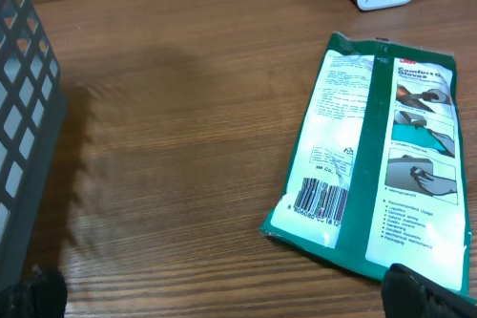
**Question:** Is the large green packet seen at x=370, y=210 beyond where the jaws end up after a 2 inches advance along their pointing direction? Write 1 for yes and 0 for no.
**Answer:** 1

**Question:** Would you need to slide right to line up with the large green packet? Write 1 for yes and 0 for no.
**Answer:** 1

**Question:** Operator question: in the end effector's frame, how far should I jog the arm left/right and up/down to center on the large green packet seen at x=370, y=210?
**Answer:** right 4.2 inches, down 2.1 inches

